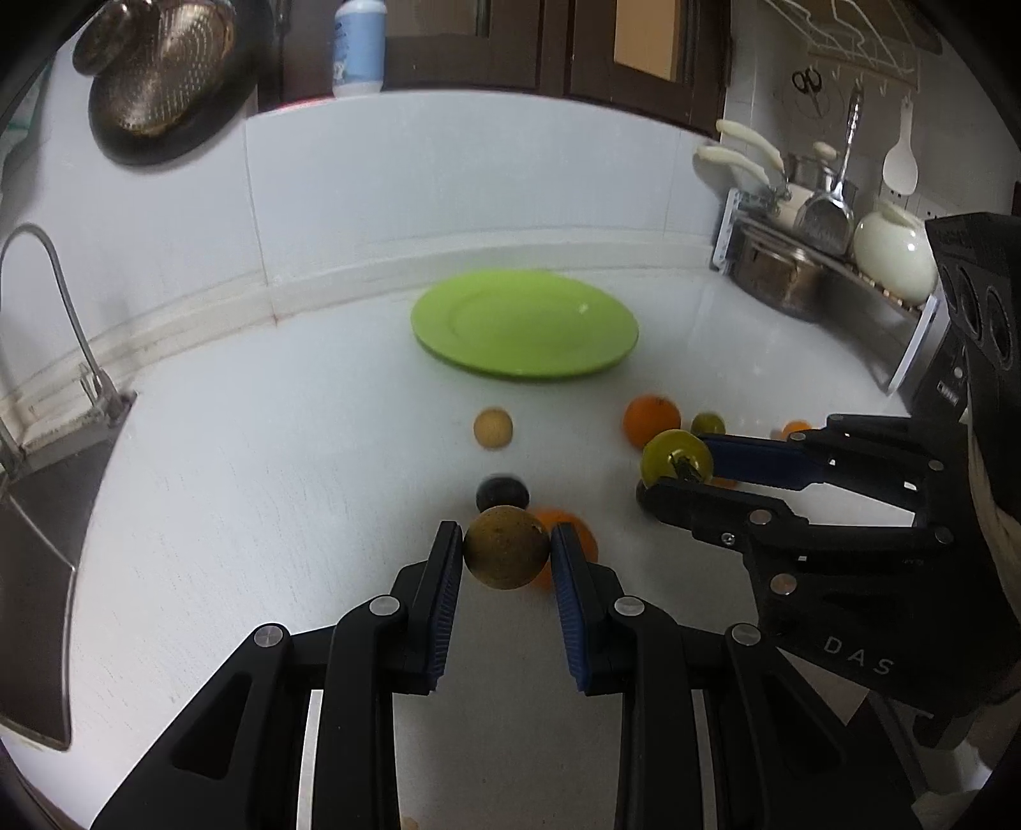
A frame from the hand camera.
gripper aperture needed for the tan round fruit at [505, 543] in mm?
25 mm

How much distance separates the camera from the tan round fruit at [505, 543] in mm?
110 mm

